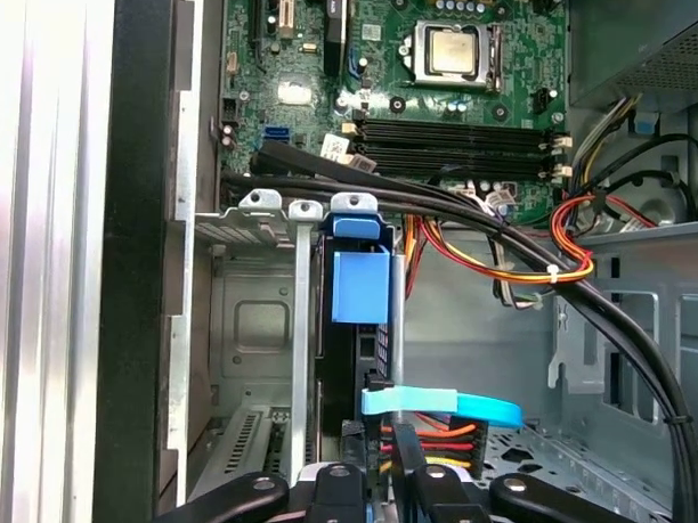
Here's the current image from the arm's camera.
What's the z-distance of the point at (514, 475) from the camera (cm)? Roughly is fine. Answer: Roughly 11 centimeters.
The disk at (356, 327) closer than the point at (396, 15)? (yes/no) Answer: Yes.
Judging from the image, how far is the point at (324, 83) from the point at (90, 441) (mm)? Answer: Roughly 293 millimeters.
